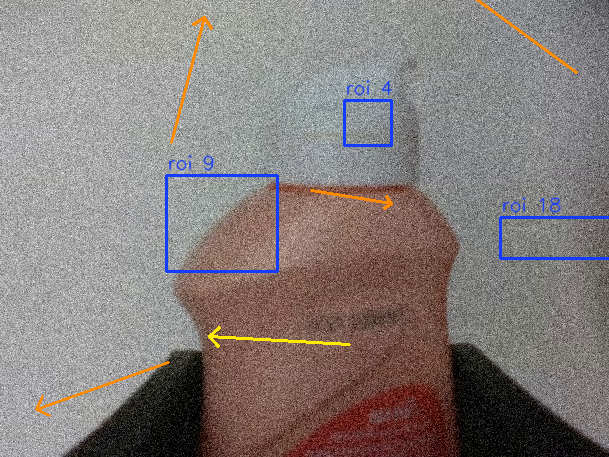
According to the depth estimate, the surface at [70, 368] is 9.5 inches from the camera.
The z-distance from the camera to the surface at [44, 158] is 9.1 inches.
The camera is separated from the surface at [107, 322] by 9.5 inches.
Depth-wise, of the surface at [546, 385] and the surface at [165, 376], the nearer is the surface at [165, 376].
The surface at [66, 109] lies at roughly 9.1 inches from the camera.
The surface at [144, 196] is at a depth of 9.4 inches.
